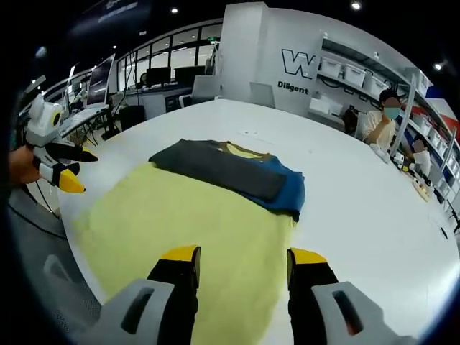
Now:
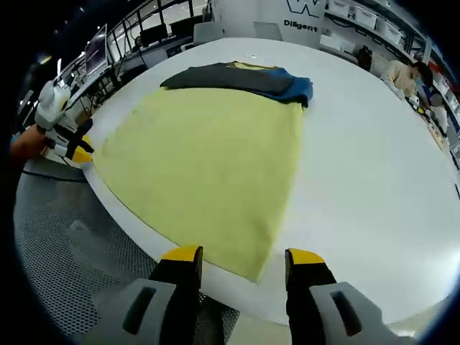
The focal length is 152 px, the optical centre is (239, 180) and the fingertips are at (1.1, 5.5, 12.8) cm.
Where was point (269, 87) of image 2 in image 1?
[260, 190]
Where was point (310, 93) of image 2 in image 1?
[302, 199]
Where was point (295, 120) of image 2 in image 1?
[284, 240]
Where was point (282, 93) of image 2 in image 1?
[273, 199]
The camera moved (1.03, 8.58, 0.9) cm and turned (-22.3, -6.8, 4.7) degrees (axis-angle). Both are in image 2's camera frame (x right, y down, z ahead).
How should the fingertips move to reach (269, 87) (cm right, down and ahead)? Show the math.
Same point in image 1: (260, 190)
Lens distortion: too large to triangulate
Depth ≈ 25.0 cm
Right of the camera ≈ 5.9 cm
Down from the camera ≈ -18.0 cm
From the fingertips = (right, down, depth) - fingertips = (5.9, -18.0, 25.0) - (1.1, 5.5, 12.8) = (4.8, -23.5, 12.2) cm
Would closing now pinch that exact spot? no
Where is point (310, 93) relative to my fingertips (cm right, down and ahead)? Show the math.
Same point in image 1: (302, 199)
Lens distortion: too large to triangulate
Depth ≈ 21.6 cm
Right of the camera ≈ 12.7 cm
Down from the camera ≈ -15.4 cm
From the fingertips = (right, down, depth) - fingertips = (12.7, -15.4, 21.6) - (1.1, 5.5, 12.8) = (11.6, -20.9, 8.8) cm
Would closing now pinch that exact spot? no
